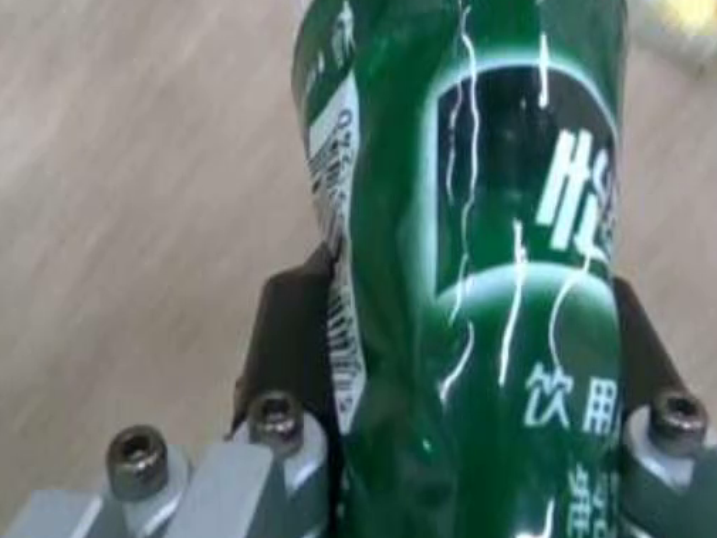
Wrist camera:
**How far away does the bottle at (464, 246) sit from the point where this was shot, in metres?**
0.093 metres

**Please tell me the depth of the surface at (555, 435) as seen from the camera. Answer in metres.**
0.088 metres

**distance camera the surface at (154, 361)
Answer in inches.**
10.2 inches

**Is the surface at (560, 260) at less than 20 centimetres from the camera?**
yep

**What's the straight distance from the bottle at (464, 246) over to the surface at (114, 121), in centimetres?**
22.5 centimetres

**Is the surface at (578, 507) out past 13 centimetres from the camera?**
nope

